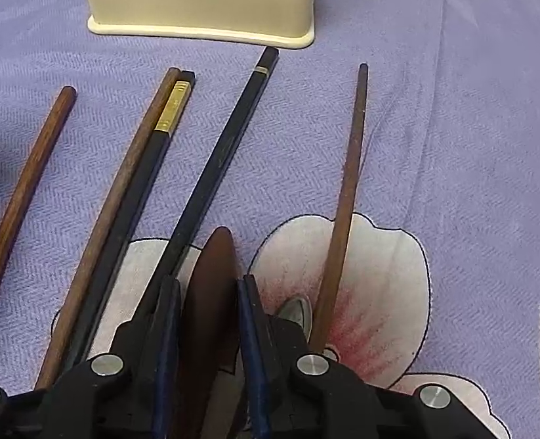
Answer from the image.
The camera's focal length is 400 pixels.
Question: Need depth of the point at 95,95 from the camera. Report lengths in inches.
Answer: Approx. 6.8 in.

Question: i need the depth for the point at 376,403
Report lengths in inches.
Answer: Approx. 2.9 in.

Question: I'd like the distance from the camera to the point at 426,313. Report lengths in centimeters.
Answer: Approx. 13.4 cm.

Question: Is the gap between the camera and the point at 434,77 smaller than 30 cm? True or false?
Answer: True.

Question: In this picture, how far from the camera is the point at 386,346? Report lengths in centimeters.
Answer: Approx. 12.7 cm.

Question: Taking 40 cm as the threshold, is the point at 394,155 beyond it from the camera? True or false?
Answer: False.

